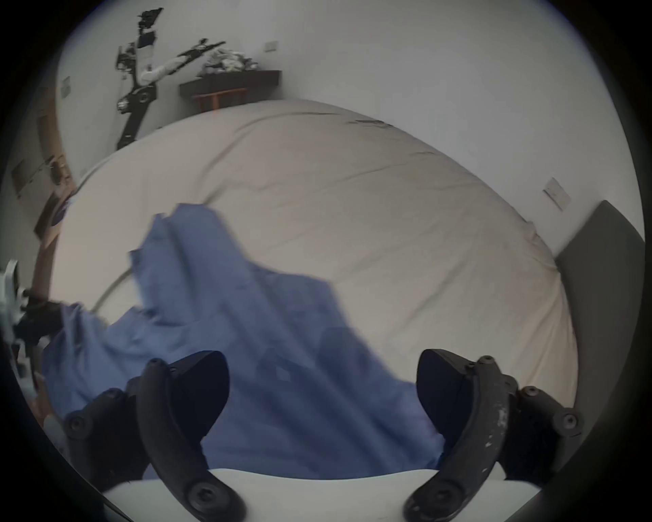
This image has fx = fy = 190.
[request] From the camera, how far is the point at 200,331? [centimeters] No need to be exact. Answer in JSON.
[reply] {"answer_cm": 16}
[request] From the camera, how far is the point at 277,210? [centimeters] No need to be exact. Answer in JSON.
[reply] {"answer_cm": 30}
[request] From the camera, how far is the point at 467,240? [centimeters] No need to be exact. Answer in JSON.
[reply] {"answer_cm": 36}
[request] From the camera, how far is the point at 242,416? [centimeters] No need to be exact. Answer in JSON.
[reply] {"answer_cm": 13}
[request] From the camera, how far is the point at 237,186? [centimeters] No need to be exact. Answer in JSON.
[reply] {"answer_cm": 32}
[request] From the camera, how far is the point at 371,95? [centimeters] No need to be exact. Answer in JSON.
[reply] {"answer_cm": 81}
